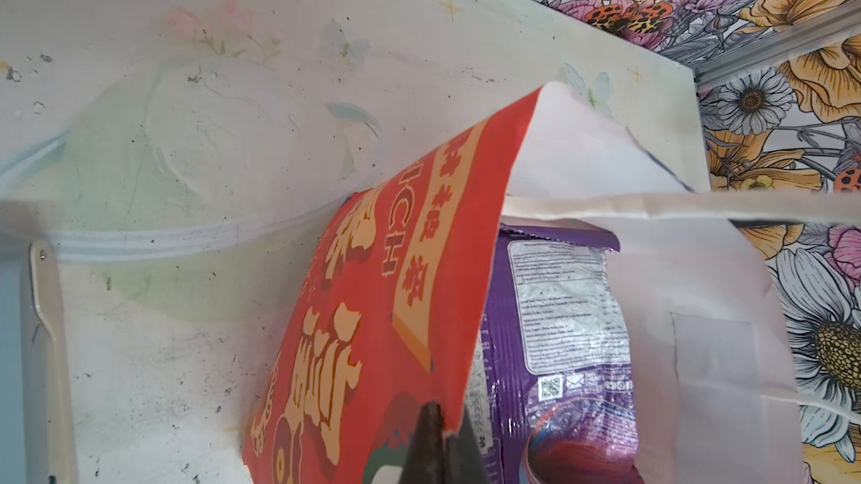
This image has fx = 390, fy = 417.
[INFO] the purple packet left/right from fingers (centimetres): 5.3 right
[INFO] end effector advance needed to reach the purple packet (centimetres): 7.0
